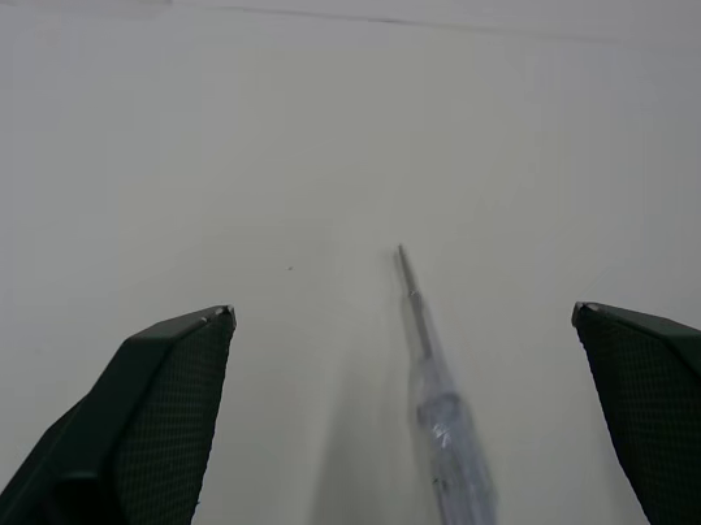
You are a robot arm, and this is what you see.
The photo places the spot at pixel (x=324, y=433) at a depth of 5.5 inches.
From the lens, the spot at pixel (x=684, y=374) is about 2.6 inches away.
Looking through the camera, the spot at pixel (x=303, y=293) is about 6.6 inches away.
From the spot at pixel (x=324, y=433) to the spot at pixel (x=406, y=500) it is 1.1 inches.
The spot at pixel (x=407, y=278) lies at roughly 6.7 inches from the camera.
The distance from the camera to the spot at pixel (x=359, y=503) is 5.1 inches.
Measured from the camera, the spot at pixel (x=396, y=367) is 5.9 inches away.
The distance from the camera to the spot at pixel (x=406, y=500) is 5.1 inches.
